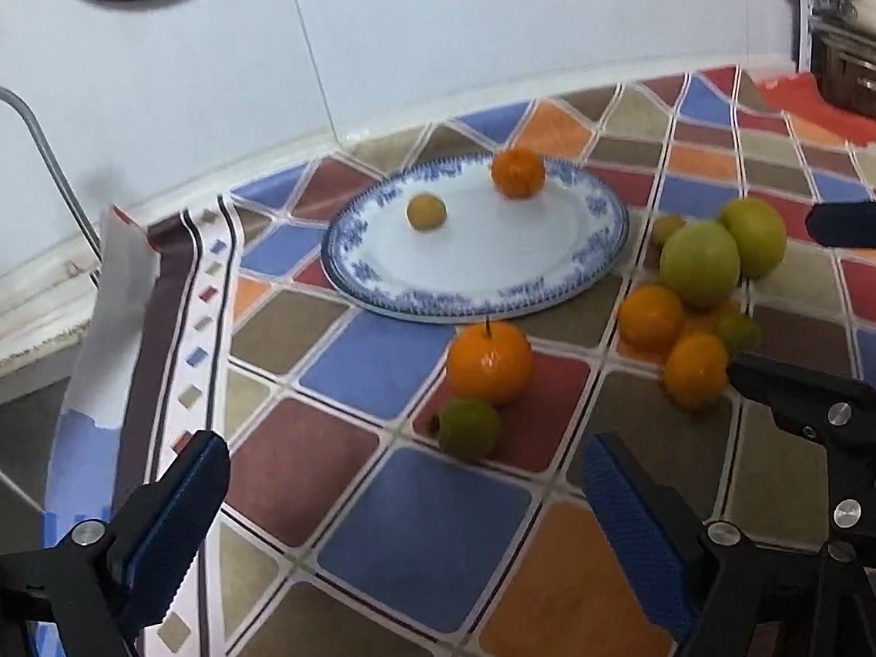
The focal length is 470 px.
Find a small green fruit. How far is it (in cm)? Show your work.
Pixel: (471, 424)
Endpoints: (469, 398), (469, 462)
Size in the image = 462 − 398 = 64 px
Physical size ≈ 2.7 cm
Depth = focal length × physical size / size in the image = 470 × 2.7 / 64 = 19.8 cm
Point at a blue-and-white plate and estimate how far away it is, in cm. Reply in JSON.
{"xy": [501, 257], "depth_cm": 30.6}
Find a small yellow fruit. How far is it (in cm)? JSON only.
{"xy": [424, 212], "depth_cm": 34.1}
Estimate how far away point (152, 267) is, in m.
0.392
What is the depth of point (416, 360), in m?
0.255
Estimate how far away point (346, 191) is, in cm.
42.1
